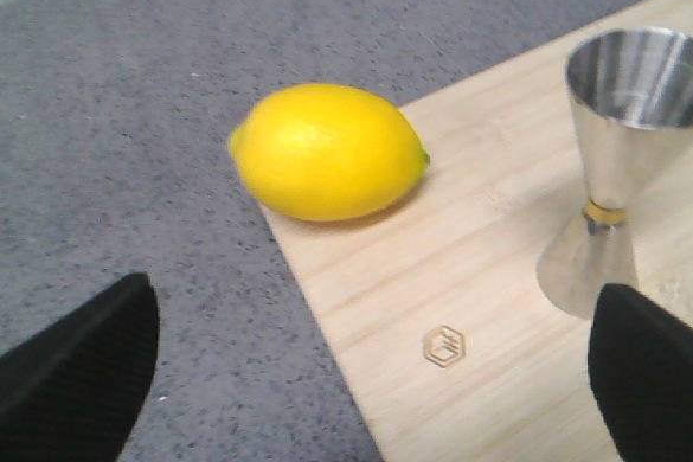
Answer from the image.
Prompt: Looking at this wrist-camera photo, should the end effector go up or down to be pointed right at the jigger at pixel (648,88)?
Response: Up.

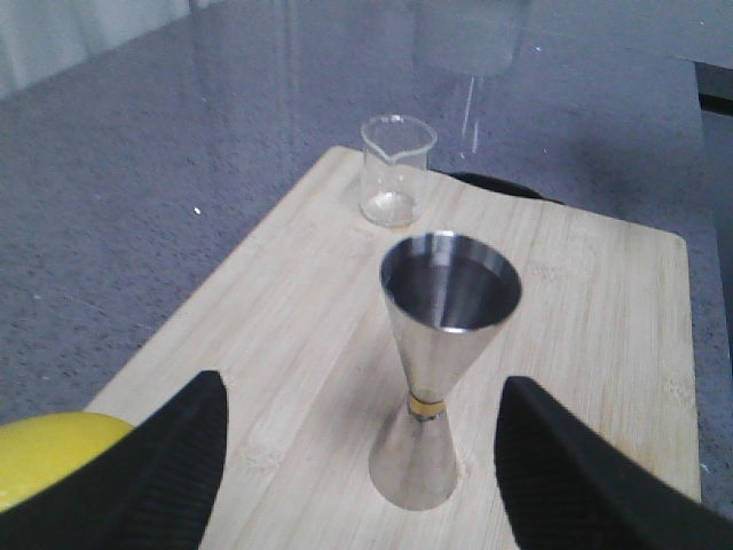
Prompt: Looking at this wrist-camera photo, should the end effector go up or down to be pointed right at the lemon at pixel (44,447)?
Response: Down.

